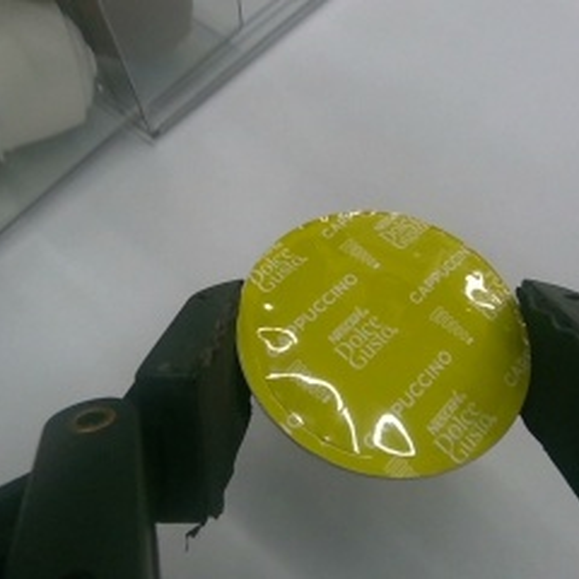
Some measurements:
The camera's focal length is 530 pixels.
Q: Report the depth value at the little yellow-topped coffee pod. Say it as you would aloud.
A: Nine centimetres
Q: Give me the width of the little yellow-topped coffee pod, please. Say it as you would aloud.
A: Five centimetres
